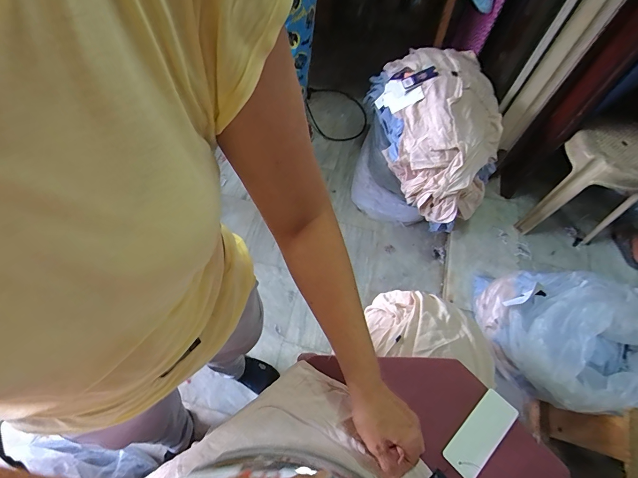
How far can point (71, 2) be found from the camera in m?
0.150

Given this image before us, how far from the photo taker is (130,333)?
27.6cm

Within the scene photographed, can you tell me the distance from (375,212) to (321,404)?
1159 mm

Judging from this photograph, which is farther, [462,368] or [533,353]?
[533,353]

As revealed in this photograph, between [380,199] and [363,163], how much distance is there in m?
0.176

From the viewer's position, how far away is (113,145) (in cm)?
18.7

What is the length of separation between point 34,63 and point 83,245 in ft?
0.317

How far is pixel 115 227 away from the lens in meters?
0.206

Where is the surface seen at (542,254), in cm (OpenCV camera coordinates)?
(97.1, 6.9, 147.6)

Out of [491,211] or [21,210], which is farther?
[491,211]

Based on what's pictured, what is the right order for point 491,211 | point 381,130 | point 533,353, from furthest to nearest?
point 491,211, point 381,130, point 533,353

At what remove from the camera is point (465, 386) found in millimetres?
490

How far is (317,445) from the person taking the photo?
0.453m

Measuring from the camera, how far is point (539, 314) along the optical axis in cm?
105.4

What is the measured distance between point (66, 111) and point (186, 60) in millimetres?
73

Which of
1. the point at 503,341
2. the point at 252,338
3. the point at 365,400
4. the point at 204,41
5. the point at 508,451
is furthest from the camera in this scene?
the point at 503,341

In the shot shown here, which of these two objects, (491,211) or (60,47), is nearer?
(60,47)

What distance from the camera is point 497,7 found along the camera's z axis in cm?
125.1

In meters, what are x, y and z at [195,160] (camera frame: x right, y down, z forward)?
(-0.088, -0.056, 0.238)

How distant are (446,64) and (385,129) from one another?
29.5 centimetres

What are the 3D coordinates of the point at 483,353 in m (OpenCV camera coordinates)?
(0.390, 0.271, 0.798)

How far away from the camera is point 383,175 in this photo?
136.6cm

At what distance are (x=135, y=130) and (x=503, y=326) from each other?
1192 mm
